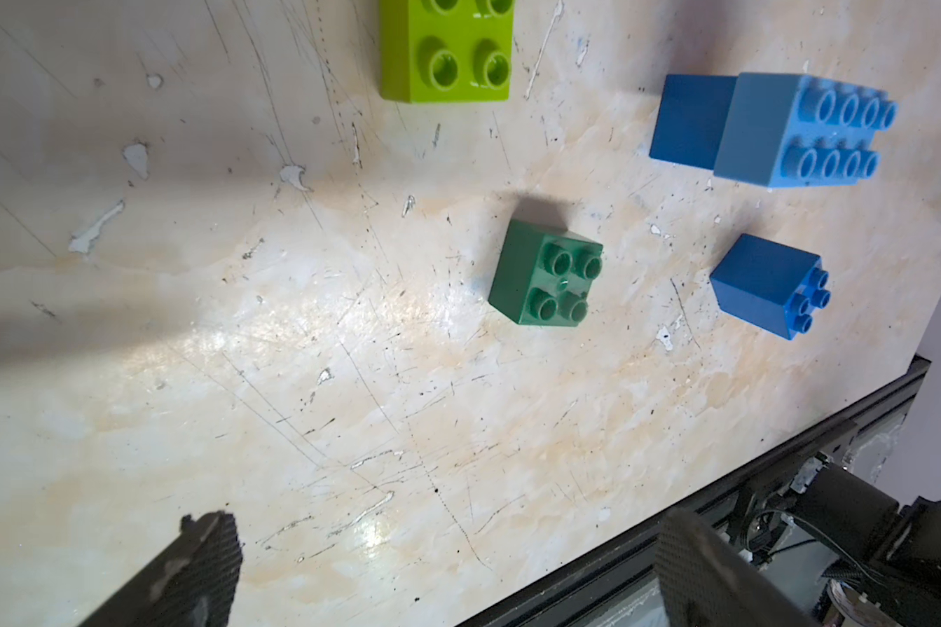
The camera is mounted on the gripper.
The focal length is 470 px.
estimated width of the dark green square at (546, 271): 3.7 cm
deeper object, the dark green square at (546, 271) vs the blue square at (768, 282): the blue square
